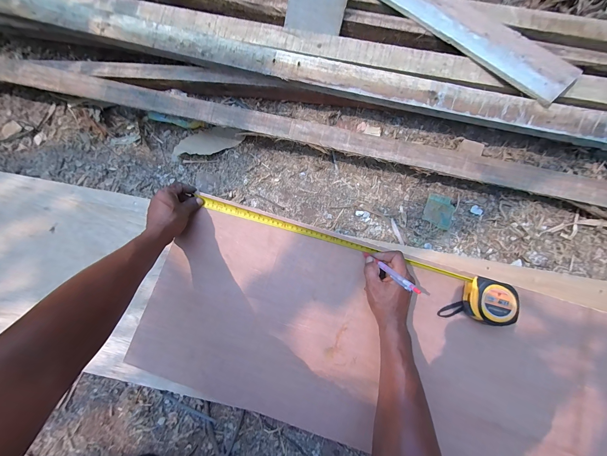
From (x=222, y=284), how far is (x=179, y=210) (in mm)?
158

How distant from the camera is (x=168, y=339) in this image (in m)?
0.472

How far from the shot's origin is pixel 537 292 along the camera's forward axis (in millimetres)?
483

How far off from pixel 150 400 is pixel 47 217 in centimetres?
42.7

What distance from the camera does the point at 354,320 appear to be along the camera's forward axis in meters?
0.477

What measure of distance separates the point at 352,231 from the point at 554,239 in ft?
1.427

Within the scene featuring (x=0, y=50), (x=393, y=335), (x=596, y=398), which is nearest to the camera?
(x=393, y=335)

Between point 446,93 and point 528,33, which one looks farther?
point 528,33

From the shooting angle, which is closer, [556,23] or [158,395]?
[158,395]

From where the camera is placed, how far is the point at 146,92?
59.3cm

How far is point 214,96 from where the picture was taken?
2.199ft

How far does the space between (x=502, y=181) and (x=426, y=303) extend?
30.8 cm

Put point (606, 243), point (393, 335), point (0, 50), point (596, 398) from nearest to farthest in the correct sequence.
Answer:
1. point (393, 335)
2. point (596, 398)
3. point (606, 243)
4. point (0, 50)

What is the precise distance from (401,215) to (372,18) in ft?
1.563

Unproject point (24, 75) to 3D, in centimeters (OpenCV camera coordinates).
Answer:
(-64.5, -35.2, 60.3)

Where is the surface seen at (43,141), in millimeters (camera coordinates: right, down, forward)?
(-656, -219, 658)

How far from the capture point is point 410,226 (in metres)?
0.568

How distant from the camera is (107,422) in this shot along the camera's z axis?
47.9 centimetres

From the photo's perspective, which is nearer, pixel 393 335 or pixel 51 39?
pixel 393 335

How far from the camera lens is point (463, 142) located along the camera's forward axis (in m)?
0.603

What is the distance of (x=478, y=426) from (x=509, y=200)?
1.489 feet

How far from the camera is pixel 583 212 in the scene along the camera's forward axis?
56.7 centimetres

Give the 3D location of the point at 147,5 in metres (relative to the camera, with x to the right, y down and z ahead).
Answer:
(-0.365, -0.523, 0.612)
